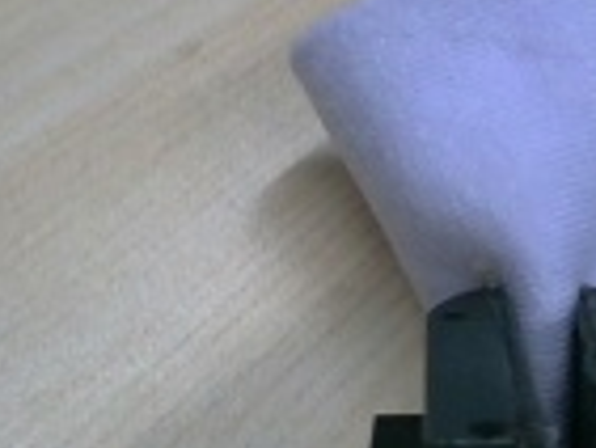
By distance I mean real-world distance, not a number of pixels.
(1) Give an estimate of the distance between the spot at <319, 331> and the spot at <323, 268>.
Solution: 0.9 cm.
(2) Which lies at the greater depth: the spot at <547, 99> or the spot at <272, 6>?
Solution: The spot at <272, 6>.
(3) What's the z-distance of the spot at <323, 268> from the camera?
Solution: 12.2 cm.
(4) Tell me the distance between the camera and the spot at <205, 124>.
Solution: 12.9 cm.
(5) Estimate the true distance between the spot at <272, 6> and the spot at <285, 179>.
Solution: 2.9 cm.
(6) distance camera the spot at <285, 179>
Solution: 12.7 cm.
